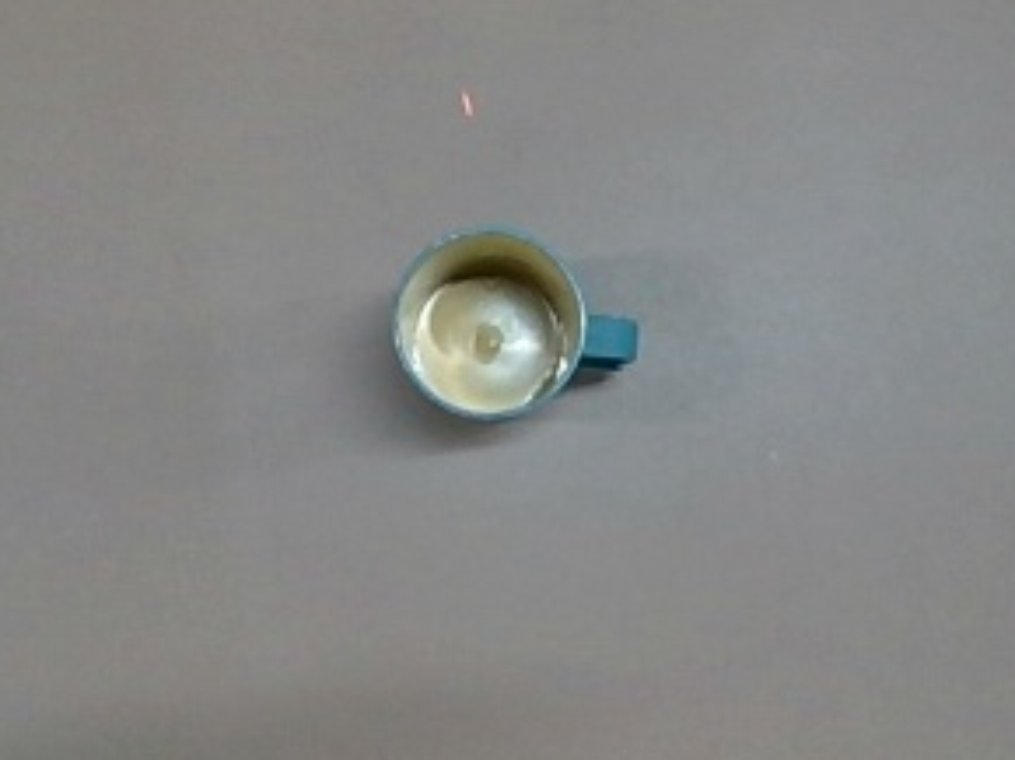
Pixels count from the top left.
**Wider than 200 millimeters? I mean the cup @ x=495, y=334.
A. Yes
B. No**
B.

**How far into the scene is the cup @ x=495, y=334, counting from the camera?
A. 346 millimeters
B. 665 millimeters**
B.

